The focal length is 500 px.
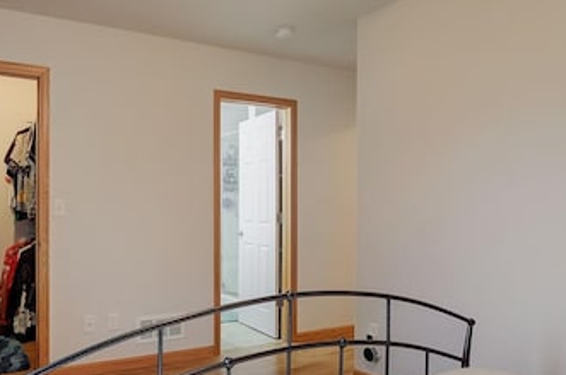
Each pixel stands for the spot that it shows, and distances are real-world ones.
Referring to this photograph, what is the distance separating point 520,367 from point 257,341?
228 centimetres

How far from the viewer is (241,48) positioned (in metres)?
4.14

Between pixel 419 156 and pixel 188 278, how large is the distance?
6.07ft

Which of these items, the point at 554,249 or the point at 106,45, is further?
the point at 106,45

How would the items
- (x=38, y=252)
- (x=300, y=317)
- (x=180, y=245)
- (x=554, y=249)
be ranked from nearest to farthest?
(x=554, y=249) < (x=38, y=252) < (x=180, y=245) < (x=300, y=317)

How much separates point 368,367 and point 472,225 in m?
1.23

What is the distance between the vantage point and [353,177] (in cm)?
491

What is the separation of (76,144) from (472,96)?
2.46m

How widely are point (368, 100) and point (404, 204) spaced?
76 centimetres

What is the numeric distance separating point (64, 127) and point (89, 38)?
664mm

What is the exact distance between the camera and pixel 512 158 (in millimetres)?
2844

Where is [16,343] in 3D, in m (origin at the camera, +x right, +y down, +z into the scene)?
(-2.29, 1.34, 3.85)

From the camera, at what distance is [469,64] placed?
3056mm

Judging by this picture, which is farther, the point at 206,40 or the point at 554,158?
the point at 206,40

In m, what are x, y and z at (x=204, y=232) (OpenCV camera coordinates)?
(-0.64, 0.36, 3.90)

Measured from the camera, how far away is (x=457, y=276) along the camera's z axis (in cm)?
302

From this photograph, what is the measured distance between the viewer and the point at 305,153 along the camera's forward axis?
4592 mm

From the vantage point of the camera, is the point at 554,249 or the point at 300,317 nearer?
the point at 554,249

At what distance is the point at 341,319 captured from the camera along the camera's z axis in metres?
4.76

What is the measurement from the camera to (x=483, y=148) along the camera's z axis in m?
2.97

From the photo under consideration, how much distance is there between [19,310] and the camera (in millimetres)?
3921

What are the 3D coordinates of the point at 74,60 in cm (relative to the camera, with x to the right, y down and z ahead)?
(-145, -89, 331)

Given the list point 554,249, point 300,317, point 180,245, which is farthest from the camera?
point 300,317
